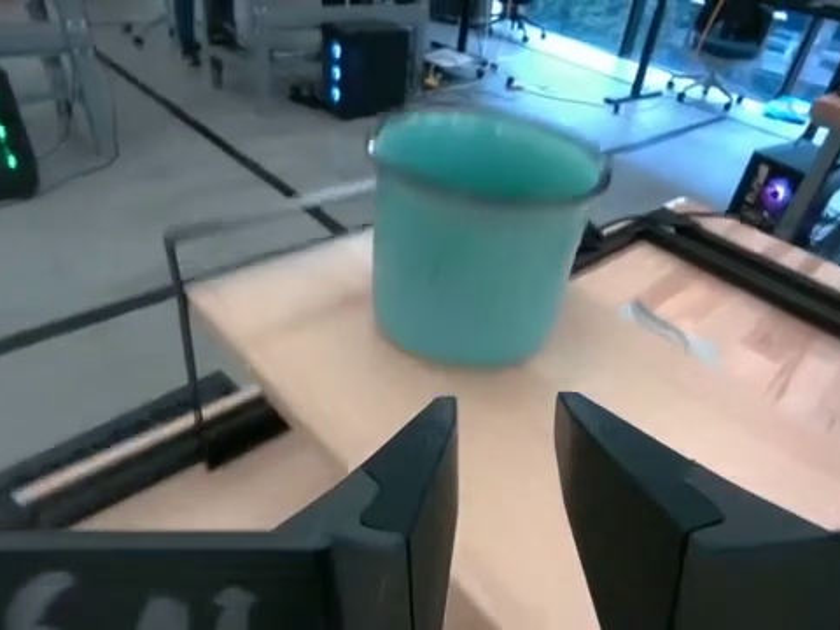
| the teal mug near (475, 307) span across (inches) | 3.7 |
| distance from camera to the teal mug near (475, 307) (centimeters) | 25.6 |
